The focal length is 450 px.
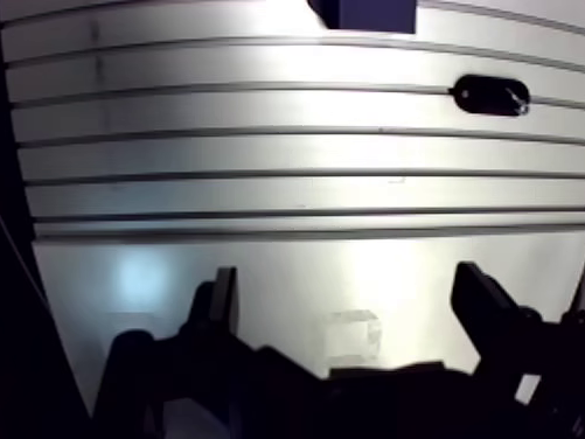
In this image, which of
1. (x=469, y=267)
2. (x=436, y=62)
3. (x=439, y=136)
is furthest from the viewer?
(x=439, y=136)

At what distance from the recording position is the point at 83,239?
1.694ft

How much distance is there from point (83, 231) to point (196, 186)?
0.160 meters

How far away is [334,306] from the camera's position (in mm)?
582

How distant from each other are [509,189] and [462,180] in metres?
0.074

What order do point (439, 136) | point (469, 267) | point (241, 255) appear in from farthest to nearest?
point (241, 255) → point (439, 136) → point (469, 267)

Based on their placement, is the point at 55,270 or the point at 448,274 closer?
the point at 55,270

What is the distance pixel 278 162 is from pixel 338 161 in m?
0.068

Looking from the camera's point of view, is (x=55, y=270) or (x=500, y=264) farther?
(x=500, y=264)

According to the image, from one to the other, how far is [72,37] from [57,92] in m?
0.066

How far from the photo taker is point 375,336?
61.0cm

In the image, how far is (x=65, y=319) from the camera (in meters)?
0.554

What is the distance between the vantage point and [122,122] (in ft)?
1.535

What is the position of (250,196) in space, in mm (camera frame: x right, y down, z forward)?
(-49, -26, 518)

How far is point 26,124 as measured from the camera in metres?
0.456

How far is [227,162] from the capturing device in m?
0.499

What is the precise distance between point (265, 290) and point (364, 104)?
258mm

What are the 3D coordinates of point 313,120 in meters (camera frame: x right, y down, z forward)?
(0.024, -0.108, 0.486)

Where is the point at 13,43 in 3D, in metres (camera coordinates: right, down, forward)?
(-0.317, -0.204, 0.412)

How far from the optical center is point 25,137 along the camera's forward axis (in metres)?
0.462

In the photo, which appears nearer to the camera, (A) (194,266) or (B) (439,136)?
(B) (439,136)

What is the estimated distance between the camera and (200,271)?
55.0cm

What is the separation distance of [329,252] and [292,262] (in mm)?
47
